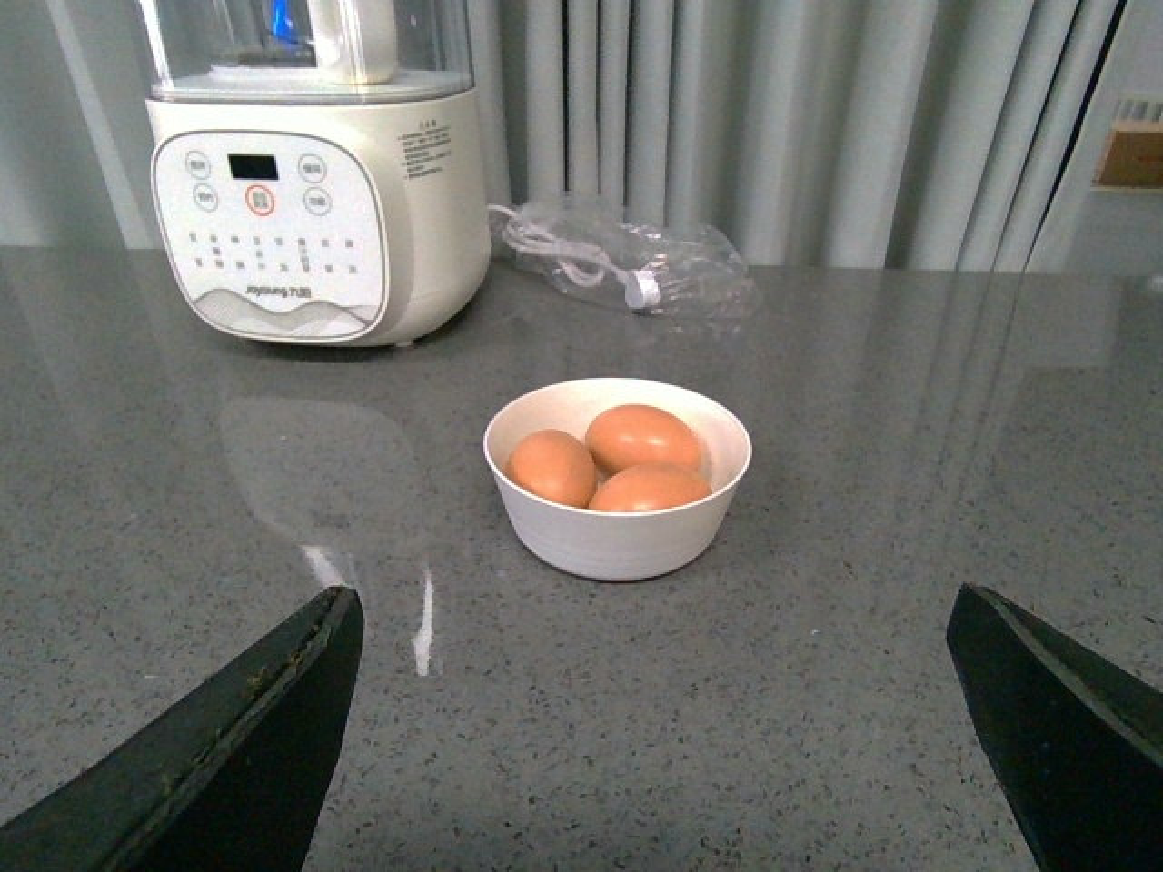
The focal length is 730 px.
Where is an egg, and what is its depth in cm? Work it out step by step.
Position in the image: (551, 464)
Opposite edges: (516, 446), (594, 485)
Apparent size = √((594 − 516)² + (485 − 446)²) = 87 px
Real size ≈ 4.1 cm
Depth = focal length × real size / apparent size = 730 × 4.1 / 87 = 34.4 cm
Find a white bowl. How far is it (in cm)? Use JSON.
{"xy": [607, 545], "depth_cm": 28.9}
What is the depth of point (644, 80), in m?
0.63
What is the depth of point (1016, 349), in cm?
53.8
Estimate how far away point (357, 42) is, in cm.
41.8
